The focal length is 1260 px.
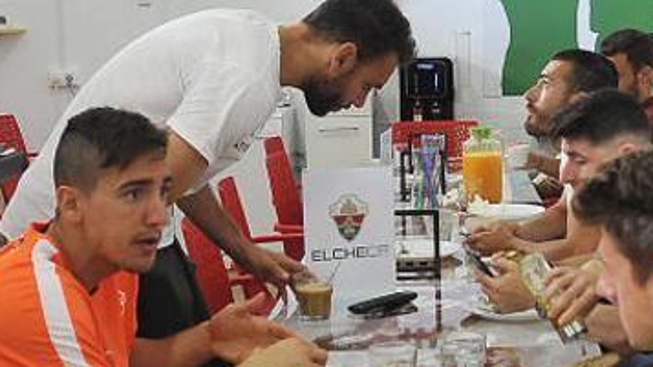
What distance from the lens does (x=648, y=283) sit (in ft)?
5.05

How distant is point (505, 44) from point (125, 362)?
6156mm

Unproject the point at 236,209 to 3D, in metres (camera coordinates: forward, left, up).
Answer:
(4.59, 0.32, -0.09)

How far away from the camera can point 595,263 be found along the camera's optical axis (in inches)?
104

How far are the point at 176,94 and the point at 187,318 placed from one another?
545 millimetres

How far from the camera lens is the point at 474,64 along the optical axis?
331 inches

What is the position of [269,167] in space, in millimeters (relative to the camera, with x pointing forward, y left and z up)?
(5473, 238, 71)

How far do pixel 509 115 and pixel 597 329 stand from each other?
602cm

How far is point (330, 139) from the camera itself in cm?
792

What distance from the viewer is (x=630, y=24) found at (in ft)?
26.9

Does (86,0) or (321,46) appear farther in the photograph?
(86,0)

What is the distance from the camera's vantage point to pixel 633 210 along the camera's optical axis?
1.53m

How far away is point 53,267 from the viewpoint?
7.34 ft

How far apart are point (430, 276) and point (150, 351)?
951 millimetres

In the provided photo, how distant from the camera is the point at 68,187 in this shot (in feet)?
7.63

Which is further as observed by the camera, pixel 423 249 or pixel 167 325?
pixel 423 249

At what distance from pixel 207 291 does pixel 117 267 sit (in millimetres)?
1391

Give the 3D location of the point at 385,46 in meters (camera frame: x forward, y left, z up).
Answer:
(3.21, -0.15, 0.35)

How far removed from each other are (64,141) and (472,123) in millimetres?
5500

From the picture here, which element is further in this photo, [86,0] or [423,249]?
[86,0]

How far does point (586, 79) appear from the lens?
4687 mm

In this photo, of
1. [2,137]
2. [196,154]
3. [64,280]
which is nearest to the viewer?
[64,280]

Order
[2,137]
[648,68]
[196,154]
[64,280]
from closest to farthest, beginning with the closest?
[64,280] → [196,154] → [648,68] → [2,137]
